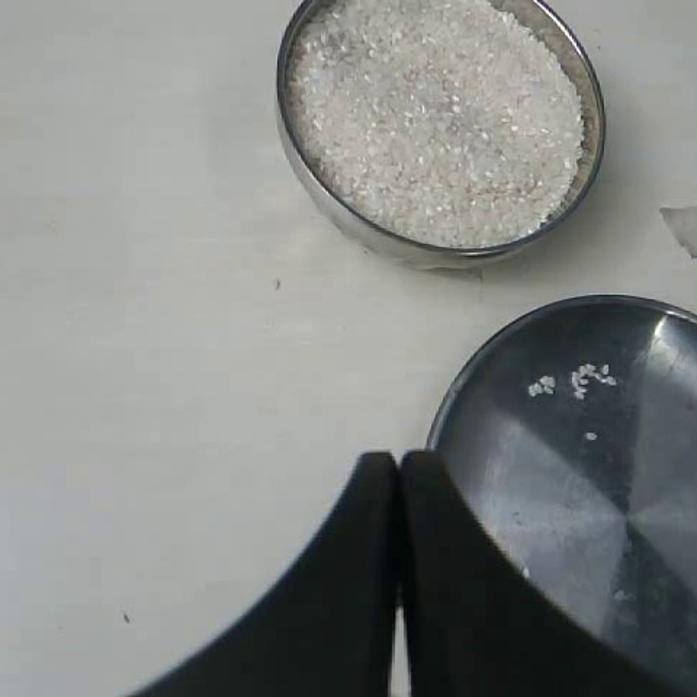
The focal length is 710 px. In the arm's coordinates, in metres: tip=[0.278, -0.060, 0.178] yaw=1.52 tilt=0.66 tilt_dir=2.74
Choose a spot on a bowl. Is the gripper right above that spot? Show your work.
Bowl: at (308, 153)
Where the gripper would land: (275, 503)
Error right in the picture ≈ 0.001 m
Error up in the picture ≈ 0.130 m
Picture right, in the arm's axes = (cos(yaw), sin(yaw)) = (cos(1.52), sin(1.52)) = (0.051, 0.999)
Picture up, in the arm's axes = (-sin(yaw), cos(yaw)) = (-0.999, 0.051)
Move = error right × picture right + error up × picture up = 0.001 × (0.051, 0.999) + 0.130 × (-0.999, 0.051) = (-0.130, 0.008) m
New position = tip + move = (0.278, -0.060) + (-0.130, 0.008) = (0.148, -0.052) m
Distance to move = √((-0.130)² + 0.008²) = 0.130 m
Lined up (within 0.02 m)? 0.130 ≥ 0.02, so no
